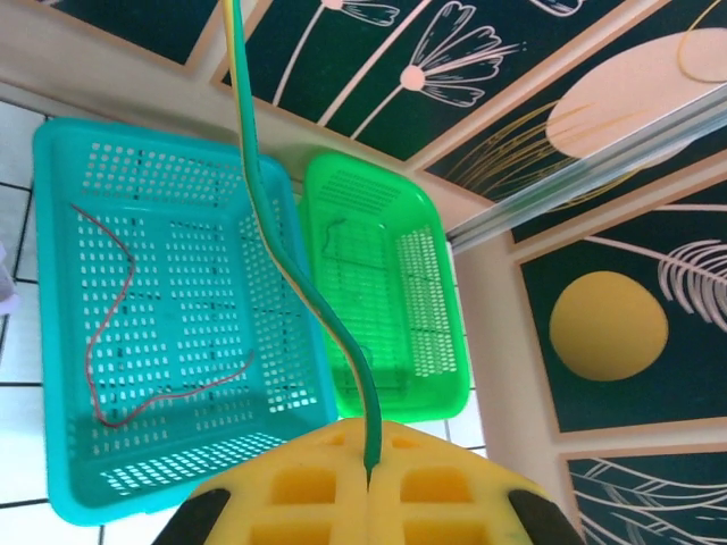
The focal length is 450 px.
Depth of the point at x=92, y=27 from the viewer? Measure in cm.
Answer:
approx. 45 cm
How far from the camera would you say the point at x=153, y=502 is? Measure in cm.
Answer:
approx. 35 cm
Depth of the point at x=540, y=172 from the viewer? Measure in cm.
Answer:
approx. 79 cm
